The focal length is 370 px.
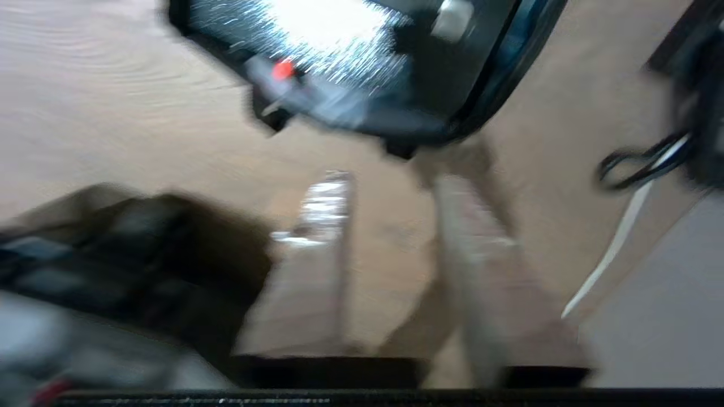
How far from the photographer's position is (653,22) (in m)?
0.463

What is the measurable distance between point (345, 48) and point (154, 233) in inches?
13.48

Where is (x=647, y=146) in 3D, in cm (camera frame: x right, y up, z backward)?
(42.5, 9.3, -53.6)

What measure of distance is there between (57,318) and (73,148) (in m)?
0.303

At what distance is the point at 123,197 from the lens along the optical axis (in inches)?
22.04

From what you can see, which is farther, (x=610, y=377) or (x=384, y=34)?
(x=610, y=377)

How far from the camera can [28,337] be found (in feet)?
1.116

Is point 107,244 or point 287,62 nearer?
point 287,62

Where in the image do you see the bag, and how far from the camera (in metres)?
(481, 85), 0.352 metres

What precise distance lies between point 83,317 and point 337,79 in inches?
12.84

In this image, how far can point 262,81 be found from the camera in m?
0.342

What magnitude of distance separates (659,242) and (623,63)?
0.301 m

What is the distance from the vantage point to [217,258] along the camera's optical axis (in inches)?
24.20

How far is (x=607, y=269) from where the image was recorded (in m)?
0.637

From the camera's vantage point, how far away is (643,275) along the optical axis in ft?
1.946

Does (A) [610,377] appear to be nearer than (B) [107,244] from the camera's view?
No

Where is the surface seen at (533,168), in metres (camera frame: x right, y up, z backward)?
(0.258, 0.062, -0.551)

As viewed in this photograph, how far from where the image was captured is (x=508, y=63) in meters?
0.330
